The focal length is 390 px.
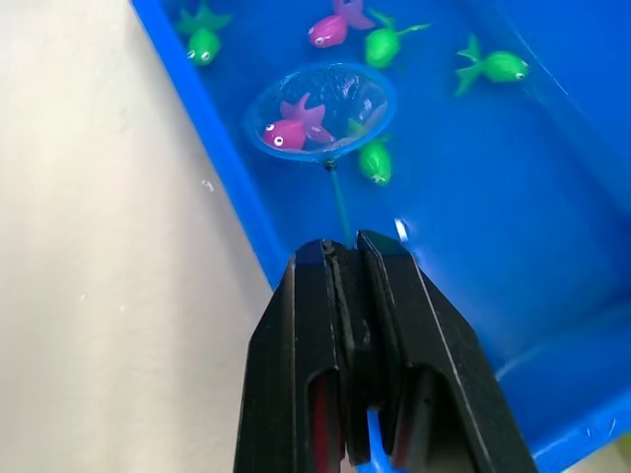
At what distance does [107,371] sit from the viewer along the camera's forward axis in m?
0.180

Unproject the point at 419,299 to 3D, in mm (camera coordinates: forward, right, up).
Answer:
(64, 17, -11)

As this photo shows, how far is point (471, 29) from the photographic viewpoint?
201 millimetres

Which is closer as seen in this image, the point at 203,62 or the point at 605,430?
the point at 605,430

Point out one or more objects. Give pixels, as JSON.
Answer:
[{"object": "net", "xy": [320, 110]}]

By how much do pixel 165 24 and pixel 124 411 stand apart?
0.167 m

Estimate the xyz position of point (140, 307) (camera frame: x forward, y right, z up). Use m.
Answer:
(0.188, -0.085, -0.036)

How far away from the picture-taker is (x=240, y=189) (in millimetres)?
121

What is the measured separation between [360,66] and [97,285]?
0.549ft

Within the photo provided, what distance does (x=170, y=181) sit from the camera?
8.11 inches

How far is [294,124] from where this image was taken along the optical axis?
180mm

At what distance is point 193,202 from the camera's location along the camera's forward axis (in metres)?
0.201

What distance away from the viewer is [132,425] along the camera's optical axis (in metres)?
0.171

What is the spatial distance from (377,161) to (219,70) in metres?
0.105

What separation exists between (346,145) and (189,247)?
93mm

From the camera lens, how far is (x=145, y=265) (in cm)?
19.4

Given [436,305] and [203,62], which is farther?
[203,62]

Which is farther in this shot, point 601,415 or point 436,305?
point 601,415
